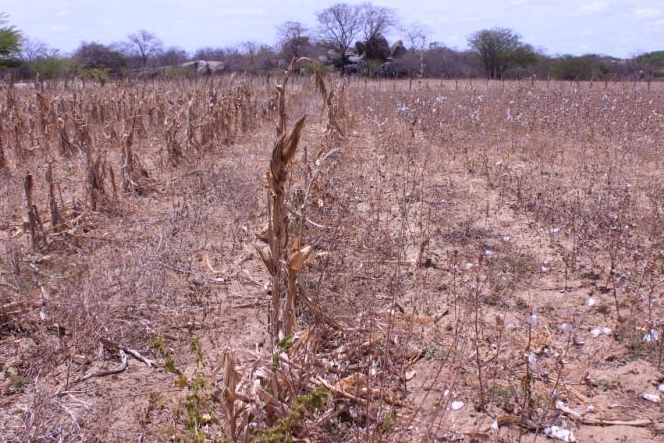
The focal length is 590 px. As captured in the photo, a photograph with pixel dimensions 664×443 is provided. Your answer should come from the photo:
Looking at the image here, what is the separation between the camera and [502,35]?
38185mm

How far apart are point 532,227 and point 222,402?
11.6 ft

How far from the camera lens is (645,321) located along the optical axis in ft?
10.8

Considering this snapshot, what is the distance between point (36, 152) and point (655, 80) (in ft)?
89.2

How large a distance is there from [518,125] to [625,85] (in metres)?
9.28

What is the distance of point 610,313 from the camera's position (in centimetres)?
353

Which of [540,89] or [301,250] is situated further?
[540,89]

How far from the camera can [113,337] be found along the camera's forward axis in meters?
3.19

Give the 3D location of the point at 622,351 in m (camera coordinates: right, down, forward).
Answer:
(1.56, 0.70, 3.16)

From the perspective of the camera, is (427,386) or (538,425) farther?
(427,386)

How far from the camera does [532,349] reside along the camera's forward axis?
3.15 m

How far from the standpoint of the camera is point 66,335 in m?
3.20

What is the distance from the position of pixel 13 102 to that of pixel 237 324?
265 inches

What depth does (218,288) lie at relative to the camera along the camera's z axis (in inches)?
155

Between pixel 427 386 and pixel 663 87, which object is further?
pixel 663 87

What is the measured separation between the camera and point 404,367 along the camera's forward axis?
2.95m

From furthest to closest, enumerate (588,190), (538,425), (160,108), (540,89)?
(540,89), (160,108), (588,190), (538,425)

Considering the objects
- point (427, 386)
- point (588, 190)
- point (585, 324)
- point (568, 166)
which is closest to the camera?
point (427, 386)

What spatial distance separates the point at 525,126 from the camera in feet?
30.9

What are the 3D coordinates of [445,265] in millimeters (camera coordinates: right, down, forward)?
(823, 319, 4295)

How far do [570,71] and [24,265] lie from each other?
117 ft

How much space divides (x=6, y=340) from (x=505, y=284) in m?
2.95

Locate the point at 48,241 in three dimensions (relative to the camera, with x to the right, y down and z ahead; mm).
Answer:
(-2117, 149, 4497)
